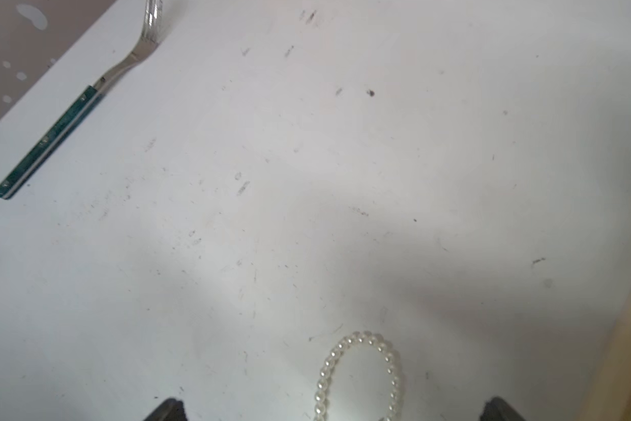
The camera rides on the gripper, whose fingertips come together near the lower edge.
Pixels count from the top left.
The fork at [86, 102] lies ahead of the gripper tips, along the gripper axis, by 24.9 cm.
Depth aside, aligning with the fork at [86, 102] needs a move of 22.0 cm left and 4.0 cm up.
